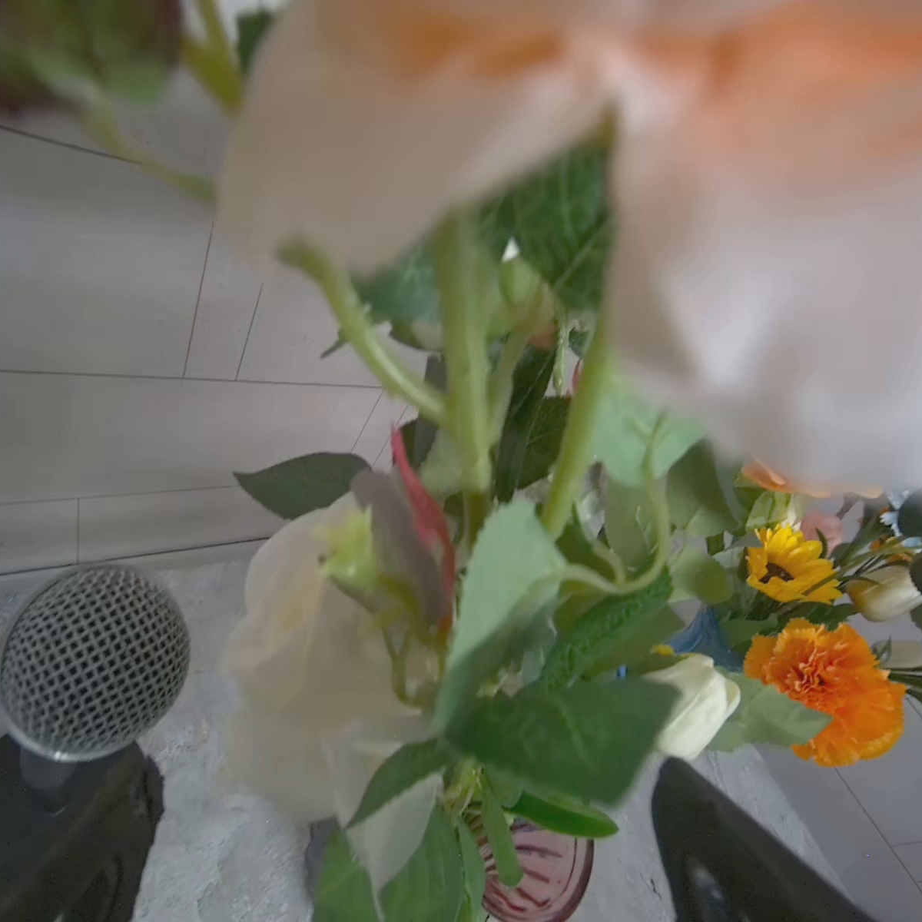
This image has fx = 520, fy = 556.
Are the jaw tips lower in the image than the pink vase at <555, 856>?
No
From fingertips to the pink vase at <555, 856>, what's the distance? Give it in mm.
227 millimetres
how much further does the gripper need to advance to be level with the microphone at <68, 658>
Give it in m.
0.040 metres
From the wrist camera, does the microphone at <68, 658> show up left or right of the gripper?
Left
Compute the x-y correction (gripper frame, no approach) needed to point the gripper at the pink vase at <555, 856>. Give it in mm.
Right: 77 millimetres, then down: 193 millimetres
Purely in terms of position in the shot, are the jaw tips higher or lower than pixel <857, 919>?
Higher
